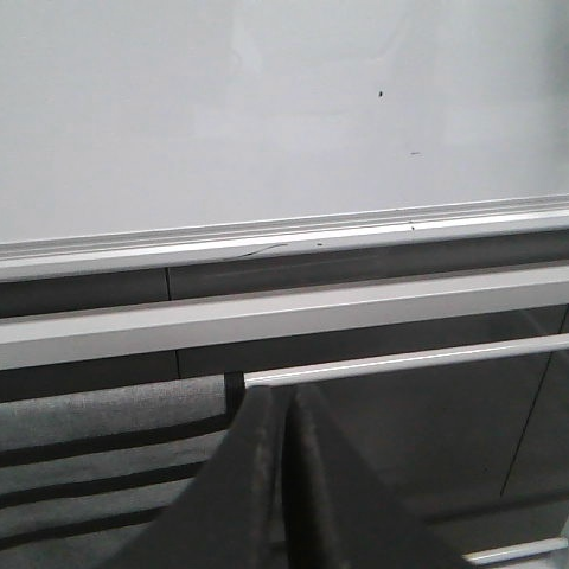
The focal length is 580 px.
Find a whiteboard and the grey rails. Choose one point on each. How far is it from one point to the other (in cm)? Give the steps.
Whiteboard: pixel (200, 108), depth ≈ 23.1 cm
Grey rails: pixel (259, 313), depth ≈ 29.7 cm
Gap across the image ≈ 8.9 cm
Depth gap = 29.7 - 23.1 = 6.6 cm
Total distance = √(gap across the image² + depth gap²) = √(8.9² + 6.6²) = 11.1 cm
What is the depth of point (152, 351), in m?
0.295
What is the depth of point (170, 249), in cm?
26.0
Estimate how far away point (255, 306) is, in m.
0.299
